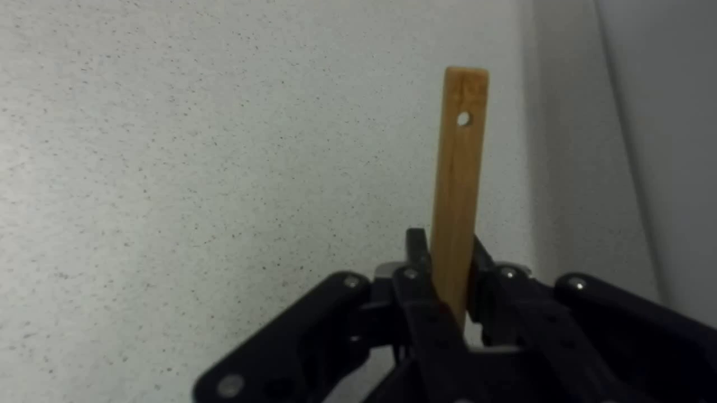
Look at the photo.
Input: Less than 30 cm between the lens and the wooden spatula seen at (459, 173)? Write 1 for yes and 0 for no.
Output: 1
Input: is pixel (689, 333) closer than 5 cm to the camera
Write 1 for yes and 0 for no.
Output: 0
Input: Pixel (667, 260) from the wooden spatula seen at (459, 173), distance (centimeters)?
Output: about 41.9 cm
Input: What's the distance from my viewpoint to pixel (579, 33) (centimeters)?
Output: about 60.9 cm
